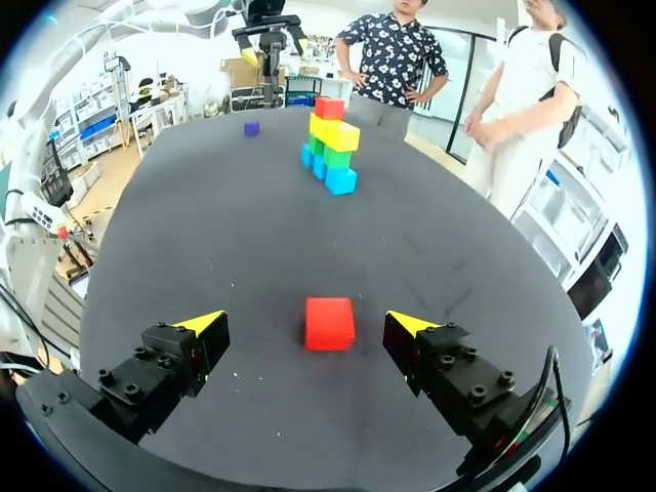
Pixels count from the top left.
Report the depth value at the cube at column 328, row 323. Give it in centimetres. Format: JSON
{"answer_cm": 12.7}
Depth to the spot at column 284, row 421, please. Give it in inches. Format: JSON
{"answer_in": 4.0}
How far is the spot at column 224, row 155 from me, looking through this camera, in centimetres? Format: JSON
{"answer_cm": 36.4}
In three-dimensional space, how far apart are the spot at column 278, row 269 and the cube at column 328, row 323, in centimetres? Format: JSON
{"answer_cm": 8.1}
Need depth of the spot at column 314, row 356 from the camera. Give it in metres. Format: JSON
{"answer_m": 0.138}
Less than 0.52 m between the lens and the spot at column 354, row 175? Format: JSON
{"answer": true}
